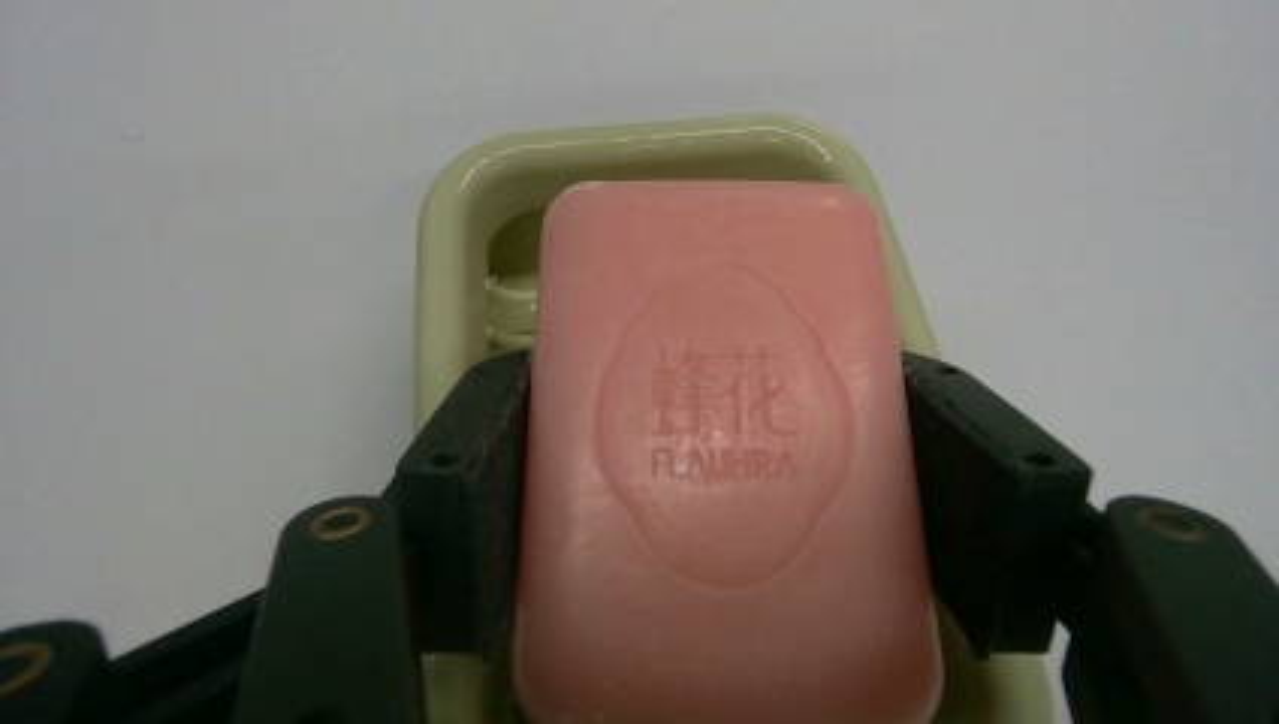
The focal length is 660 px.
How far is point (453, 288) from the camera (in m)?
0.111
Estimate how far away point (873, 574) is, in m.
0.076
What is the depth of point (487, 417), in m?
0.077
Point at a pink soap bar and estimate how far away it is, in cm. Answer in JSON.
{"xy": [725, 595], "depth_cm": 7.4}
